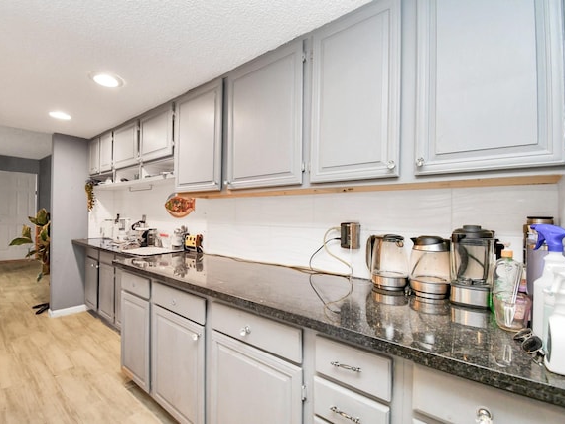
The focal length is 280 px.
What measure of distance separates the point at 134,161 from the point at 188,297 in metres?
1.81

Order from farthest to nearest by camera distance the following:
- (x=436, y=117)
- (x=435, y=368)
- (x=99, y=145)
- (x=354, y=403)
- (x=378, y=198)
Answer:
(x=99, y=145) > (x=378, y=198) > (x=436, y=117) > (x=354, y=403) > (x=435, y=368)

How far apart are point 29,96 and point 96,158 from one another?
3.81 ft

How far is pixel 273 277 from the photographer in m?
1.60

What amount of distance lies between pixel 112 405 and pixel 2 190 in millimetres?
7232

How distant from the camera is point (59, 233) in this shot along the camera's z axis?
11.2 feet

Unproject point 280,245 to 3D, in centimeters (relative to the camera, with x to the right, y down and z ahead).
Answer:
(-1, 23, 196)

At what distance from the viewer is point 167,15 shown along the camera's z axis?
1353mm

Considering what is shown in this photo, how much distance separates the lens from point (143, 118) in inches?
104

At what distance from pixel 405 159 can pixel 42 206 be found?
8.30m

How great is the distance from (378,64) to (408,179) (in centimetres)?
52

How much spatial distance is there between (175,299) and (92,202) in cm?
284

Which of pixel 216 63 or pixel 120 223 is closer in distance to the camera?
pixel 216 63

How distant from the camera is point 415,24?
1155 mm

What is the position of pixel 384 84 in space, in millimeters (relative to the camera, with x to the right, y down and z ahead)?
(434, -541, 1215)

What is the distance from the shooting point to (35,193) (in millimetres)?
6778

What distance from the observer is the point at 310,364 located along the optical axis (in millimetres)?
1059

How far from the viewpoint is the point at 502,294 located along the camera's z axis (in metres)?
0.95

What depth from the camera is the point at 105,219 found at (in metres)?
3.77

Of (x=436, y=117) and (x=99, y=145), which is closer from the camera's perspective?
(x=436, y=117)

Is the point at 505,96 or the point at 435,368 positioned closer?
the point at 435,368

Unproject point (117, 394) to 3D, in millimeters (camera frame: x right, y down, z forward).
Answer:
(-1150, 1274, 1947)

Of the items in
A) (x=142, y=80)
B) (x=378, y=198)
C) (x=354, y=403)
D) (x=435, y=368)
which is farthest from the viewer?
(x=142, y=80)
